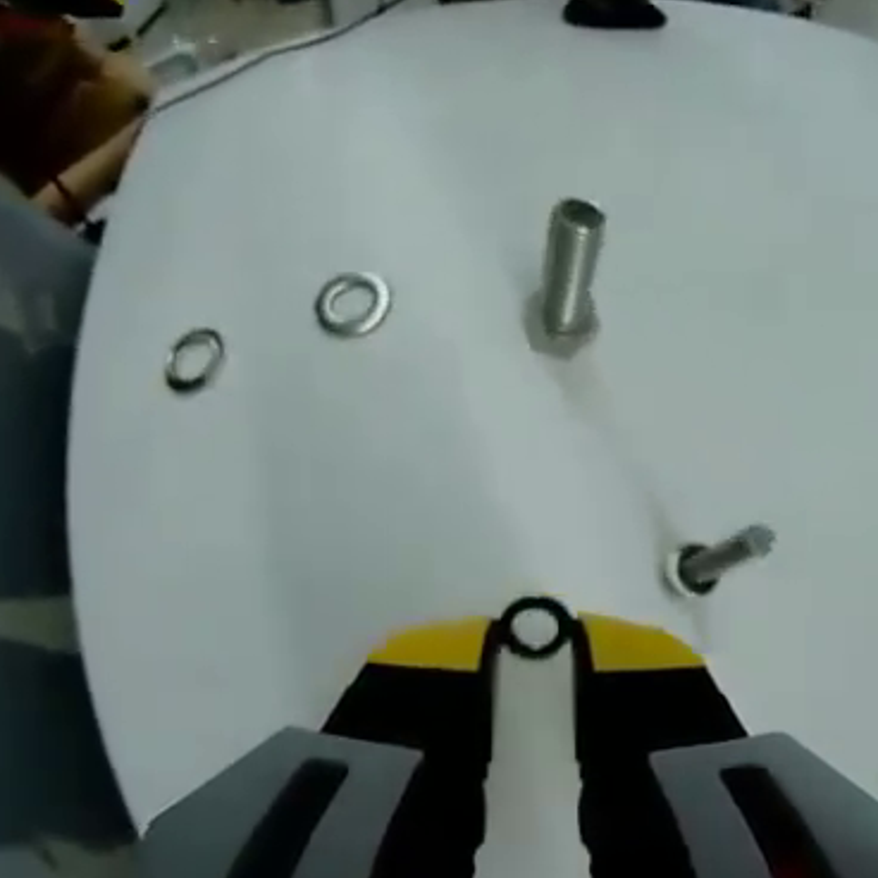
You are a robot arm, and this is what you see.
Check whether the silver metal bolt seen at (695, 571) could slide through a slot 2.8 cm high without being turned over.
no
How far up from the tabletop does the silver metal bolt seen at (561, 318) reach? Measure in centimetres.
about 6.6 cm
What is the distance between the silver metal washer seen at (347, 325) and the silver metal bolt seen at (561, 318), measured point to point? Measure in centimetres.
about 9.3 cm
